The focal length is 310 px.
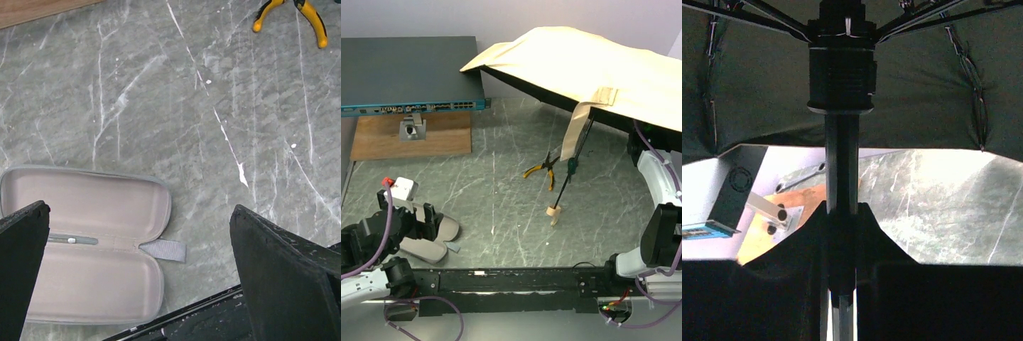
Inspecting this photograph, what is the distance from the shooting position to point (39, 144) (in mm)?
363

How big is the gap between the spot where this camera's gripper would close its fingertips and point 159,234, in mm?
206

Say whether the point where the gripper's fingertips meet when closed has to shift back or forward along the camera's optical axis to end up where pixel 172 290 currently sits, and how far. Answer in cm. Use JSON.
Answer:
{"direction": "forward", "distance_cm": 19.8}

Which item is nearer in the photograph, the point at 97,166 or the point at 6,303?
the point at 6,303

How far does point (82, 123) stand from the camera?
0.380 m

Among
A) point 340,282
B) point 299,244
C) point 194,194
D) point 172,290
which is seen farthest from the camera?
point 194,194

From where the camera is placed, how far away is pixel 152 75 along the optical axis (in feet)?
1.355

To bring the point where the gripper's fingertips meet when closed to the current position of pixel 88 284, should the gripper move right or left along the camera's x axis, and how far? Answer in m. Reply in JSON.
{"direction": "left", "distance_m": 0.076}

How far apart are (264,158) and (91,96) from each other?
0.783ft

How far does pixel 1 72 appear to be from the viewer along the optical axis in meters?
0.380

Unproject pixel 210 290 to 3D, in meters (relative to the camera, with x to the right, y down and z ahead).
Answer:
(0.045, 0.137, 0.352)

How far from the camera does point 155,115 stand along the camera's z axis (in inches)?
15.68

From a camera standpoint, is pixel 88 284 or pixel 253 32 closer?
pixel 88 284

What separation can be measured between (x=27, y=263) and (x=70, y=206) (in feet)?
0.780

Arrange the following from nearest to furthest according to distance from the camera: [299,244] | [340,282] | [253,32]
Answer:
[340,282] < [299,244] < [253,32]

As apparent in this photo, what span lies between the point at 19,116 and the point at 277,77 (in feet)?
1.157

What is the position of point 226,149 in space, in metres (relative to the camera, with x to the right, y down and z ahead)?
(0.071, -0.027, 0.402)

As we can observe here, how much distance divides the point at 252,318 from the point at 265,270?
0.084 ft

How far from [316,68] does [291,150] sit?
0.140 m

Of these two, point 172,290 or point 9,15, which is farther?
point 9,15

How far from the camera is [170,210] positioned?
345 mm

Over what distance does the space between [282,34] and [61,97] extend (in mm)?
335

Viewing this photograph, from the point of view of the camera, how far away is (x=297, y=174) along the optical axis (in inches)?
16.08

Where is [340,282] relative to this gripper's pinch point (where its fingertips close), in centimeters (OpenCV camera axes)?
(5.0, 0.5, -8.4)

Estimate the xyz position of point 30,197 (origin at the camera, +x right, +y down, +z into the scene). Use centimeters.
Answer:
(-16.2, 3.2, 34.5)

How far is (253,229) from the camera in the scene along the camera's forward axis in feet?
0.380

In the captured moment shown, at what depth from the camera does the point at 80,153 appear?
369mm
